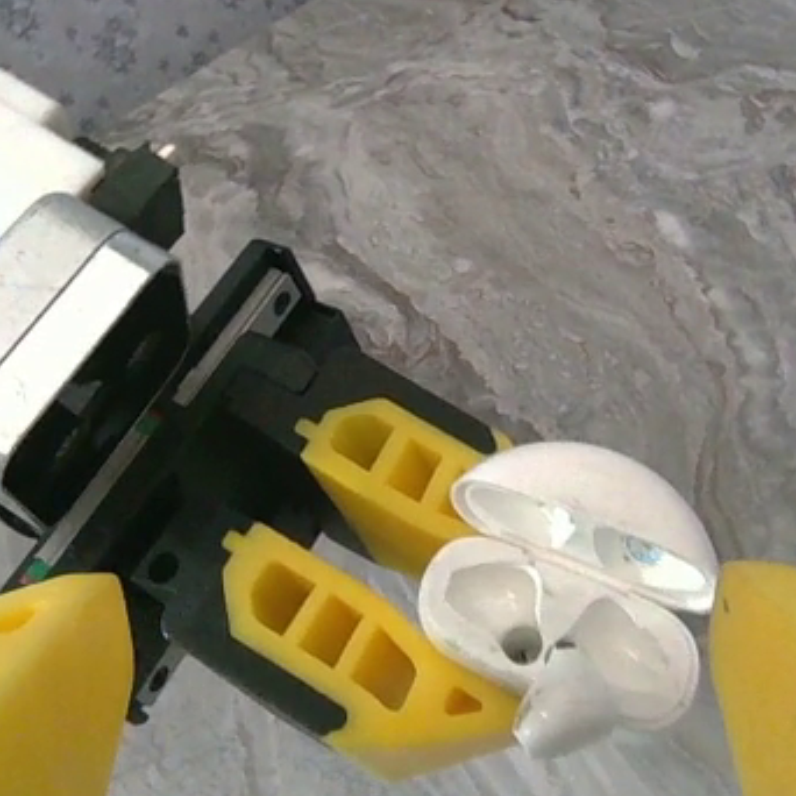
[request] Which vertical direction in the image leads the gripper away from the earbud near x=585, y=690? Format: JSON
[reply] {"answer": "up"}
[request] What displacement of the earbud near x=585, y=690, in camera-frame left/right, up/down and forward/back, would make it coincide with the case near x=536, y=590? Report lengths in cm. No need to be exact. Count right and up and forward as positive. Format: JSON
[reply] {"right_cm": -1, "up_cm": 1, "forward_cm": 1}
